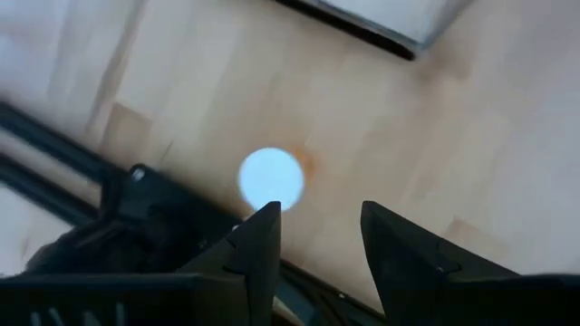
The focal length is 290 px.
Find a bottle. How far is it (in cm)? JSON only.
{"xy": [271, 177], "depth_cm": 19.7}
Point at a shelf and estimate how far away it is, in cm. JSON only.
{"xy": [390, 22], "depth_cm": 19.1}
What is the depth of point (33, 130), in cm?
29.6
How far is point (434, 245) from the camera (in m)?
0.07
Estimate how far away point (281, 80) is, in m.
0.25
